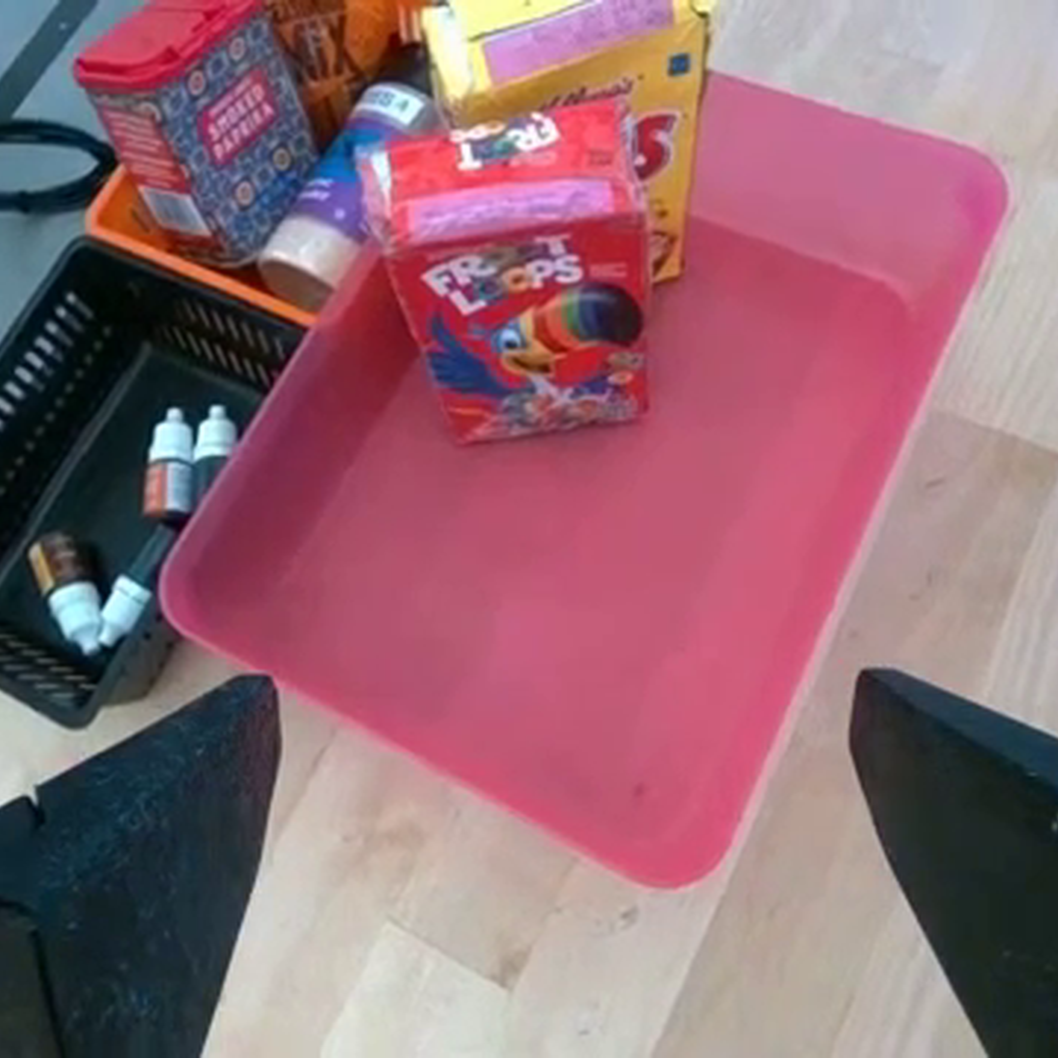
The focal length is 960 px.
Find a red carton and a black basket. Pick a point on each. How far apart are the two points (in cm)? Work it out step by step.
Red carton: at (509, 216), depth ≈ 24.8 cm
Black basket: at (130, 342), depth ≈ 38.9 cm
Gap across the image ≈ 15.0 cm
Depth gap = 38.9 − 24.8 = 14.1 cm
Straight-line distance = √(gap across the image² + depth gap²) = √(15.0² + 14.1²) = 20.6 cm
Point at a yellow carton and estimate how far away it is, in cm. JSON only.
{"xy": [524, 54], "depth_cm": 26.4}
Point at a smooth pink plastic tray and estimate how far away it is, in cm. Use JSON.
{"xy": [542, 601], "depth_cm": 34.4}
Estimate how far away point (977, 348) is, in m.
0.35
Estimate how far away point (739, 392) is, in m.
0.36
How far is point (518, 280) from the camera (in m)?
0.27
